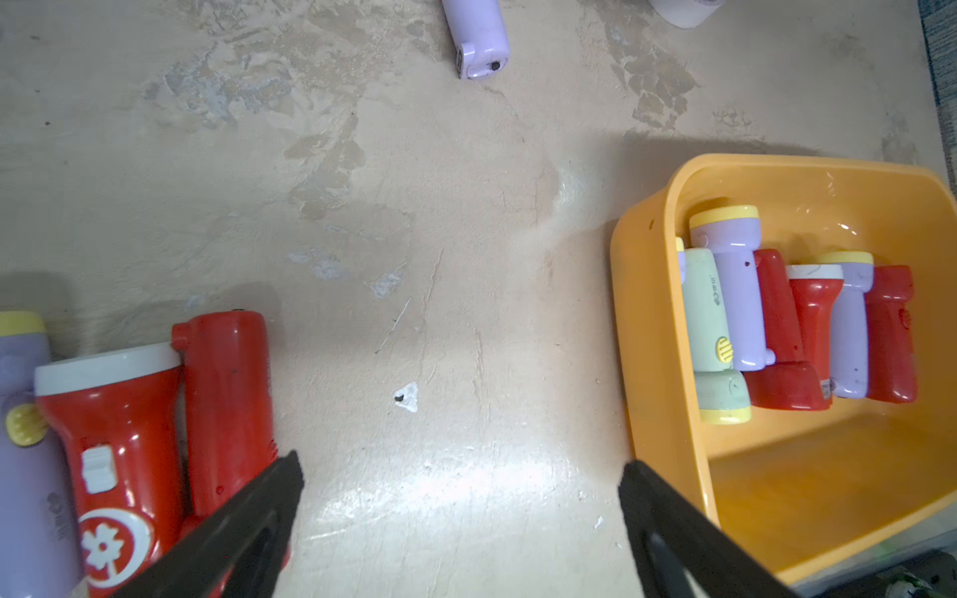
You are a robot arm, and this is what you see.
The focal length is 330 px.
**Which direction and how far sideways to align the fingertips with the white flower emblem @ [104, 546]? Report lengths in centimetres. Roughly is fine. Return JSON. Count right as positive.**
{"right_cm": -15}

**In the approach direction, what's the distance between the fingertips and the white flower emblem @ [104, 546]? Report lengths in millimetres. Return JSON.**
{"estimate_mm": 18}

